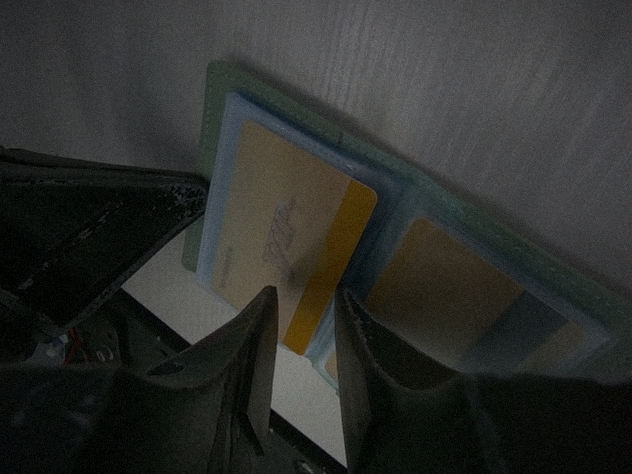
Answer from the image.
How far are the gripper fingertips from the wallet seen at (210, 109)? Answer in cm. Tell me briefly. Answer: Approximately 8.2 cm.
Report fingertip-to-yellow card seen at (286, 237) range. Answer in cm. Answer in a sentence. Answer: The fingertips are 2.3 cm from the yellow card seen at (286, 237).
